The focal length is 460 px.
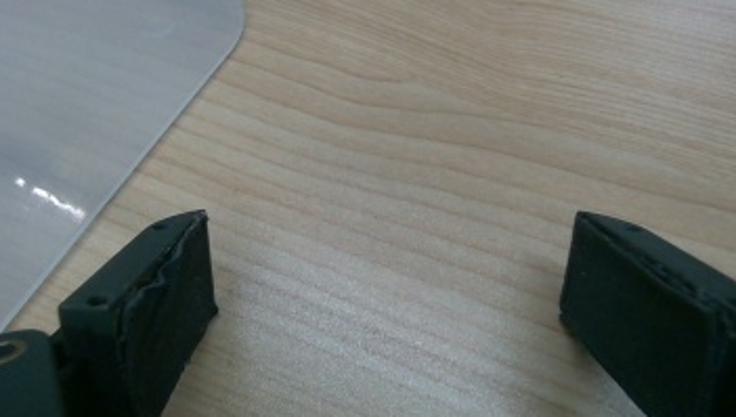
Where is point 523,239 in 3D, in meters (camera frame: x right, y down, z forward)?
(0.038, 0.008, 0.114)

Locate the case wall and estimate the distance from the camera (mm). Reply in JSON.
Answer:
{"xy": [38, 103], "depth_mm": 127}

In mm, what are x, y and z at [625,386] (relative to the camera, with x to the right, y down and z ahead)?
(42, 29, 75)

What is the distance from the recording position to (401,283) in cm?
10.7

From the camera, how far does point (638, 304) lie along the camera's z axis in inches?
2.83

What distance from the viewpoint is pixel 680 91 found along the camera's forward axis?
0.14 m

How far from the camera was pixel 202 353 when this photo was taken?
98 mm

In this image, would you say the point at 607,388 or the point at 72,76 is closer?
the point at 607,388

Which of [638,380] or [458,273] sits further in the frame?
[458,273]

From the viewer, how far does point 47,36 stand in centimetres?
14.0

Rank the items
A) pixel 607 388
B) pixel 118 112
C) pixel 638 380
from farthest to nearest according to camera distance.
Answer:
pixel 118 112, pixel 607 388, pixel 638 380

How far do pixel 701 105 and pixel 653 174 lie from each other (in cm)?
3.2

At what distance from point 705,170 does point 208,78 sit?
142 millimetres

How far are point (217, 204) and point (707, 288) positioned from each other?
0.10 metres

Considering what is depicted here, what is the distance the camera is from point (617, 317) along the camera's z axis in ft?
0.25

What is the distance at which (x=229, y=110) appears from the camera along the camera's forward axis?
5.10 inches

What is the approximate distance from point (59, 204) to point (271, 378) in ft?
0.23

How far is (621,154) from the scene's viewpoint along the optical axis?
0.13 m
